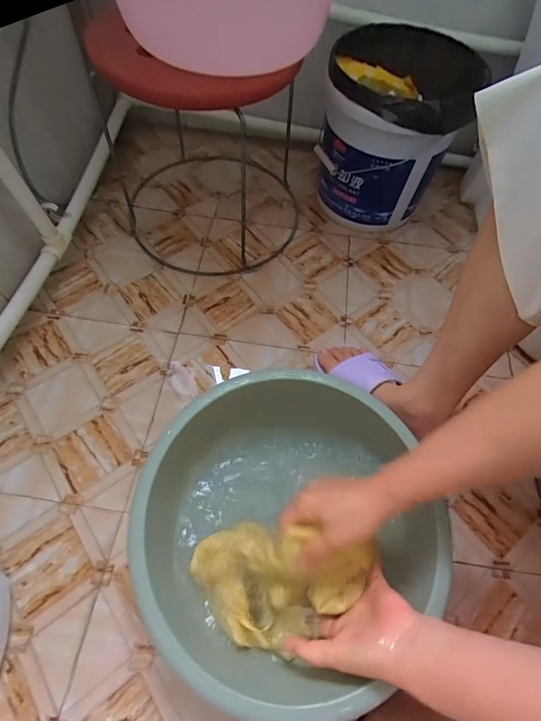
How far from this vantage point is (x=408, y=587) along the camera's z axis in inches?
15.67

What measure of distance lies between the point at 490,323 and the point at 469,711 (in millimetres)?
326

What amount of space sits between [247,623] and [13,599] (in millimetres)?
293

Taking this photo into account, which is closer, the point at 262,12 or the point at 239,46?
the point at 262,12

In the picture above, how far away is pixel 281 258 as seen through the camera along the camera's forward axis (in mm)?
712

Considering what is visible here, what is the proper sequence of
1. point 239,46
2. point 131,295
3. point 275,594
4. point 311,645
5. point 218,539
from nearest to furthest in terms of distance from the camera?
point 311,645 < point 275,594 < point 218,539 < point 131,295 < point 239,46

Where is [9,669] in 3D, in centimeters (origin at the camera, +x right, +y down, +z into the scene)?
(-29.8, 35.3, 40.2)

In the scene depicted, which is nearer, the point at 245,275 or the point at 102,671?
the point at 102,671

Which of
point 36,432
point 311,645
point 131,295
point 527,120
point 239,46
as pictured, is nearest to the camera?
point 527,120

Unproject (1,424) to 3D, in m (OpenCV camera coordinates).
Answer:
(-0.404, 0.096, 0.530)

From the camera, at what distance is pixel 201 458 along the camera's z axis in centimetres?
49.5

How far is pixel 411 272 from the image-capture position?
0.72m

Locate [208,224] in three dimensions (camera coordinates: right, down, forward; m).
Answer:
(-0.131, -0.286, 0.739)

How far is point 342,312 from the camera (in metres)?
0.66

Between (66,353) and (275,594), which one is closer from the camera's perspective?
(275,594)

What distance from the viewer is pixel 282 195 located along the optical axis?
79.5 cm

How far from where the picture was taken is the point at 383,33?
67.1 cm

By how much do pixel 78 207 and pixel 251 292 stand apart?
0.35 m

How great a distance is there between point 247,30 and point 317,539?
85.7 centimetres

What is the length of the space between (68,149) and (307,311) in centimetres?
59.2

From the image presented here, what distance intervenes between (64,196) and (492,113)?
0.76m

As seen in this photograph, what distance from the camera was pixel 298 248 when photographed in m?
0.73

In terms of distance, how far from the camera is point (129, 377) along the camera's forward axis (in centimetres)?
58.0
